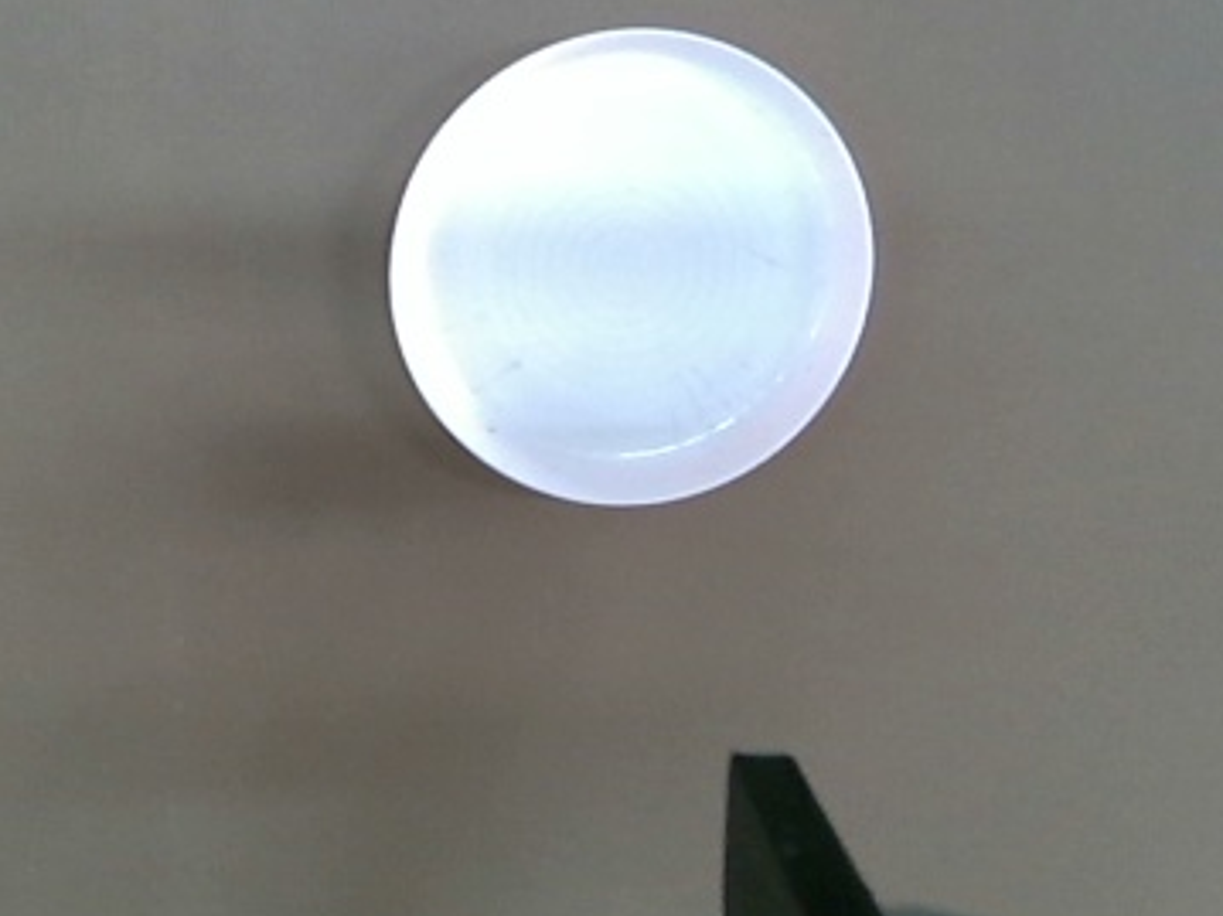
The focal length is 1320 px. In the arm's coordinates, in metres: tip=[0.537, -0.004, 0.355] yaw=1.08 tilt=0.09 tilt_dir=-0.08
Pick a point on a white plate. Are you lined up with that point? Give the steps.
White plate: at (628, 240)
Where the gripper would land: (368, 282)
Offset right in the picture ≈ 0.100 m
Offset up in the picture ≈ 0.015 m
Picture right, in the arm's axes = (cos(yaw), sin(yaw)) = (cos(1.08), sin(1.08)) = (0.471, 0.882)
Picture up, in the arm's axes = (-sin(yaw), cos(yaw)) = (-0.882, 0.471)
Move = offset right * picture right + offset up * picture up = 0.100 * (0.471, 0.882) + 0.015 * (-0.882, 0.471) = (0.034, 0.095) m
Target = tip + move = (0.537, -0.004) + (0.034, 0.095) = (0.571, 0.091) m
Distance to move = sqrt(0.034^2 + 0.095^2) = 0.101 m
Lined up (within 0.02 m)? 0.101 >= 0.02, so no
